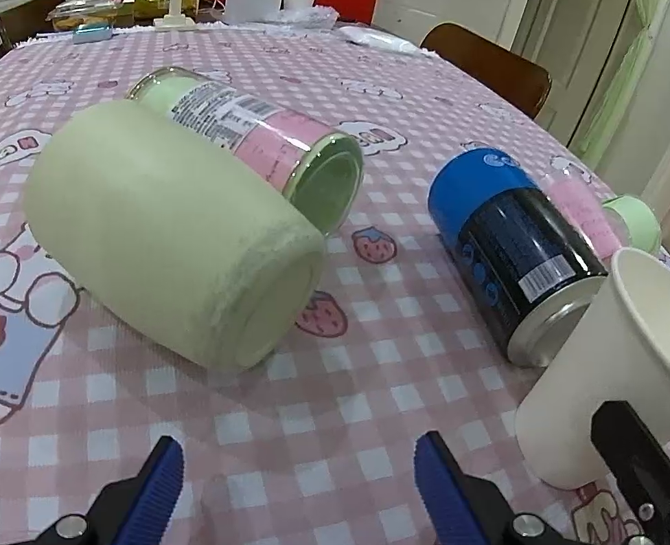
Operator: How much further from the camera does the spot at pixel (149,53) appear to be than the spot at pixel (294,339)?
(A) 6.0 inches
(B) 11.7 inches
Robot: B
Operator: How much further from the camera does the spot at pixel (361,483) appear to be than the cup seen at (630,368) in inches?
Robot: 1.2 inches.
Operator: How much further from the camera does the spot at pixel (576,518) appear to be than the spot at pixel (59,467)?
(A) 2.3 inches
(B) 1.1 inches
Robot: B
Operator: Find the distance between the spot at pixel (259,452) and the camera.
(A) 12.7 inches
(B) 5.4 inches
(C) 8.3 inches
(D) 19.5 inches
Robot: B
Operator: distance from camera to the spot at pixel (299,452)?
(A) 3.8 inches
(B) 8.0 inches
(C) 5.5 inches
Robot: C
Operator: If you stretched a string from the cup seen at (630,368) straight to the spot at pixel (59,467), how long would it be?
(A) 4.0 inches
(B) 7.5 inches
Robot: B
